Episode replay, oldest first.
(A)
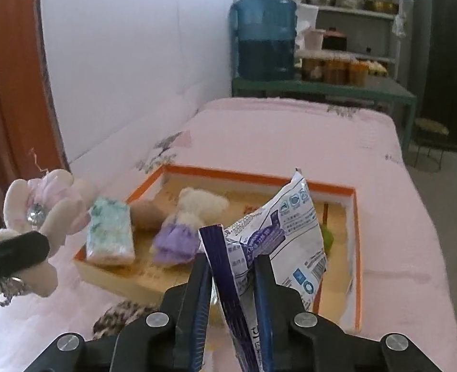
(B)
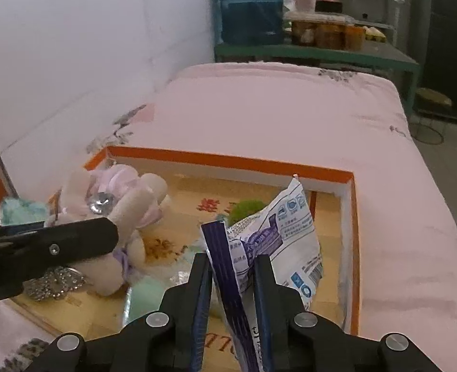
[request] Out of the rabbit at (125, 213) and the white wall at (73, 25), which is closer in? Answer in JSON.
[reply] {"value": "rabbit"}
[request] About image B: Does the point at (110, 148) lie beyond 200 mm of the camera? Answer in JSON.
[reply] {"value": true}
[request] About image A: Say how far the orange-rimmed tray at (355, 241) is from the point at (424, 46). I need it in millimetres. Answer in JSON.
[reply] {"value_mm": 2100}
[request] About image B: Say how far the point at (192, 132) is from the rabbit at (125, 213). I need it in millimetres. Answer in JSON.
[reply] {"value_mm": 306}
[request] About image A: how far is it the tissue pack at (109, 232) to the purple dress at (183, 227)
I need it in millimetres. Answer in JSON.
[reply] {"value_mm": 83}
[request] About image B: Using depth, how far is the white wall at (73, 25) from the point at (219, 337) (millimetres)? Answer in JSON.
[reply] {"value_mm": 485}
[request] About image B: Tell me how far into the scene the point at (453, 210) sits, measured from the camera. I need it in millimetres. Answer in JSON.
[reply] {"value_mm": 1013}
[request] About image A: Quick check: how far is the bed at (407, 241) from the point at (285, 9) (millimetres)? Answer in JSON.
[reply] {"value_mm": 1087}
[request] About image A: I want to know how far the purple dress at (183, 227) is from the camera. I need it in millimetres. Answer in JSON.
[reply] {"value_mm": 323}
